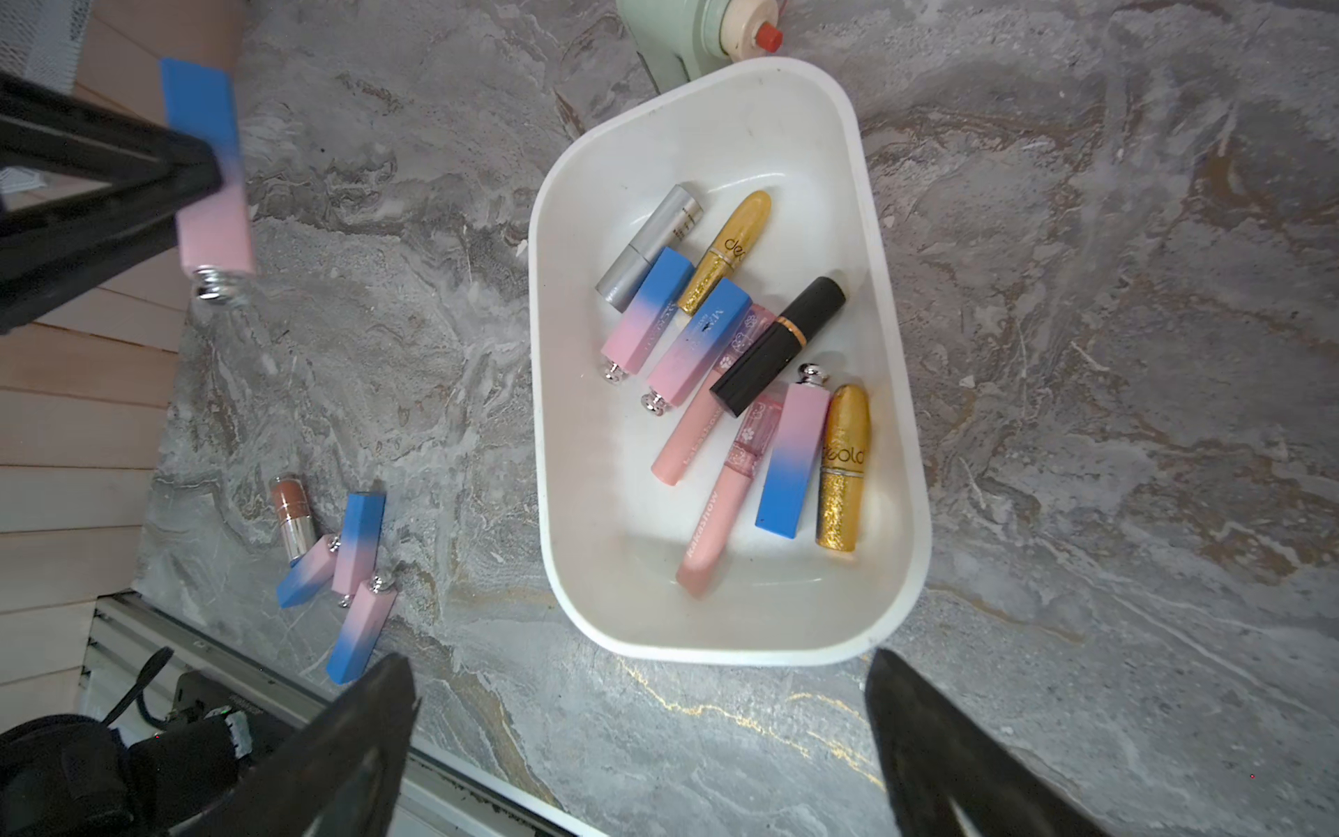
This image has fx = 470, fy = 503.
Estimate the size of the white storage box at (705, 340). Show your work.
Physical size ≈ 24.8 cm
Opposite edges: (666, 94), (757, 664)
Size in the image = sqrt((757 - 666)^2 + (664 - 94)^2) = 577 px
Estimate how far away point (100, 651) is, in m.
0.522
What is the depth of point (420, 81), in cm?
42.5
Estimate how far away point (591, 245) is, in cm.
29.8
